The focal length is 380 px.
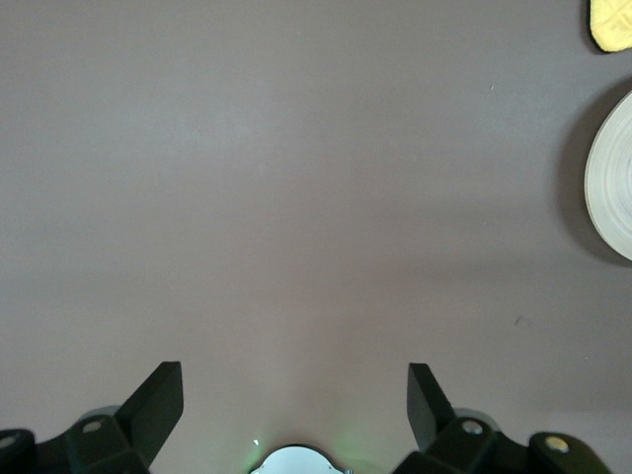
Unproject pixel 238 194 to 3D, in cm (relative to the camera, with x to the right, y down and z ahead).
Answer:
(-13.0, -7.6, 61.8)

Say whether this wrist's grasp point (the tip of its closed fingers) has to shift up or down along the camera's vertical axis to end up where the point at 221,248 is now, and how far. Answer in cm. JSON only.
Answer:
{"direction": "up", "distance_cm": 5.0}

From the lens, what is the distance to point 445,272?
24.76 inches

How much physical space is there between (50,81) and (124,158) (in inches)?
6.33

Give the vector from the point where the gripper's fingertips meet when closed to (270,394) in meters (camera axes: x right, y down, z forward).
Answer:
(-0.078, 0.215, 0.525)

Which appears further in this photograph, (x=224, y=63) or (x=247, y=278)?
(x=247, y=278)

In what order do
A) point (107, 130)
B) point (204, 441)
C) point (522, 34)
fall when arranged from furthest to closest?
point (204, 441) → point (107, 130) → point (522, 34)

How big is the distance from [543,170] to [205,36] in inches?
21.92

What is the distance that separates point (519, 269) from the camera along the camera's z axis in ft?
2.043

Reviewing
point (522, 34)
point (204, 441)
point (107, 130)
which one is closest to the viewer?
point (522, 34)

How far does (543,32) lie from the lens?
55.1 centimetres

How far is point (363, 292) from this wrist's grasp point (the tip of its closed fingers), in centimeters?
48.6

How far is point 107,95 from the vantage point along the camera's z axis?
1.961ft

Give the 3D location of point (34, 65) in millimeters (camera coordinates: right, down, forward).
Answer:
(-446, -275, 594)

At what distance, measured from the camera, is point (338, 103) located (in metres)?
0.582

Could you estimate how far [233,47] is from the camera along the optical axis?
1.884ft

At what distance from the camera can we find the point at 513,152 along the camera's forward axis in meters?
0.587

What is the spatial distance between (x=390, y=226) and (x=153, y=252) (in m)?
0.399

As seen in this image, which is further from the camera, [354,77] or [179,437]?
[179,437]

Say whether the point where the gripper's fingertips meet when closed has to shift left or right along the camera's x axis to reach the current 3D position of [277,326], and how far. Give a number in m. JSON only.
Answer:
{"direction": "left", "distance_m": 0.061}

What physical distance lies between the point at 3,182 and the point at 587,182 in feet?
3.061

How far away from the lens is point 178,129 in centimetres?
60.3

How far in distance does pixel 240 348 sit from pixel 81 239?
329mm

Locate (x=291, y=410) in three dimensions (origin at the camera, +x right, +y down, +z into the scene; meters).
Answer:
(-0.050, 0.308, 0.693)

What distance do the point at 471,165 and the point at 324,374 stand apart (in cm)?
42.9

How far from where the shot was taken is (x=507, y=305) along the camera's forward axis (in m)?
0.636
